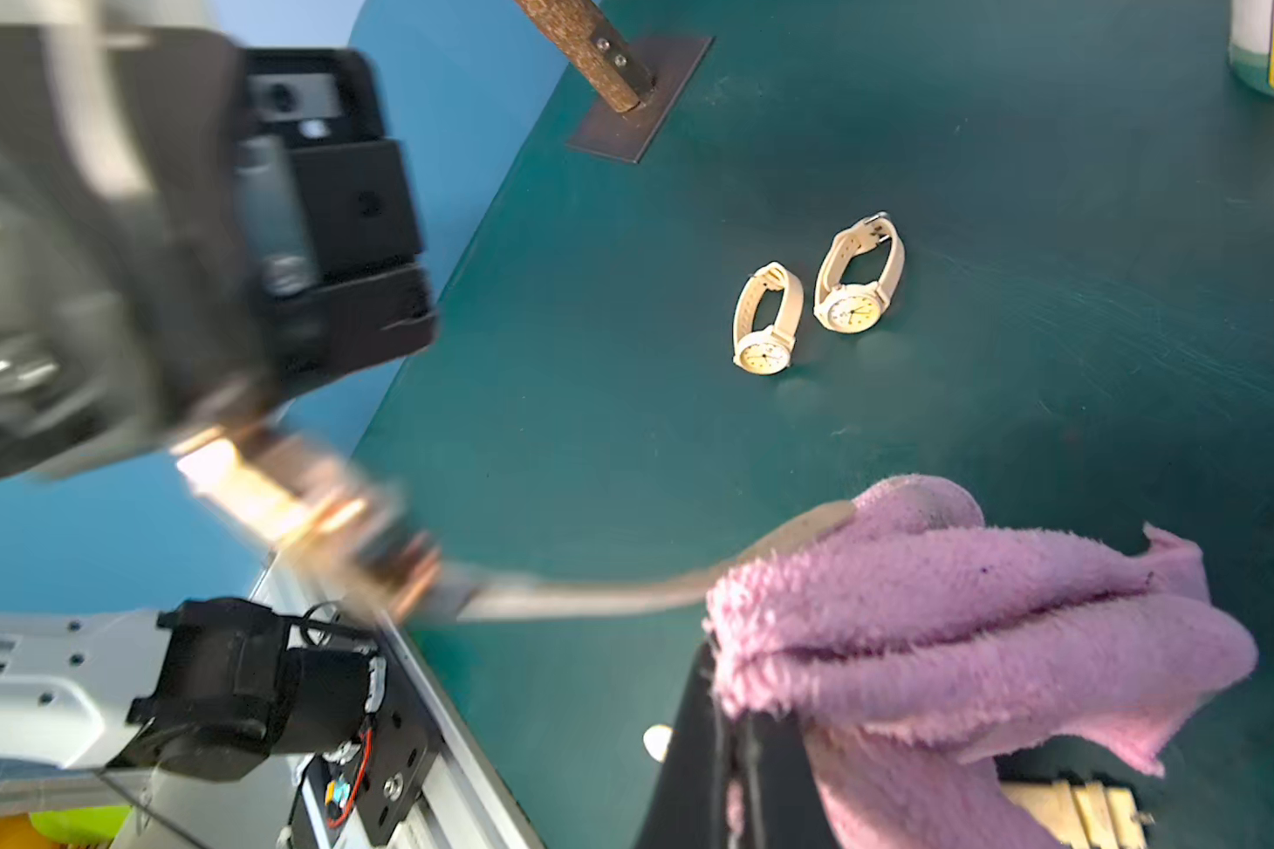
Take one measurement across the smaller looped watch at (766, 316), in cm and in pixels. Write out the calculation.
Physical span: about 6.9 cm
Opposite edges: (754, 372), (778, 263)
Apparent span = sqrt((778 - 754)^2 + (372 - 263)^2) = 112 px
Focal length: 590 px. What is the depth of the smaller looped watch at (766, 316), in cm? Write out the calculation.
Distance from the camera = focal length * physical span / apparent span = 590 * 6.9 / 112 = 36.3 cm
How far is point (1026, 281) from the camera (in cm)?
30.9
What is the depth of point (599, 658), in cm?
35.8
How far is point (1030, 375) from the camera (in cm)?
28.8
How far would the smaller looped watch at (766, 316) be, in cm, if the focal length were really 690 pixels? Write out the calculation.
Distance from the camera = focal length * physical span / apparent span = 690 * 6.9 / 112 = 42.5 cm
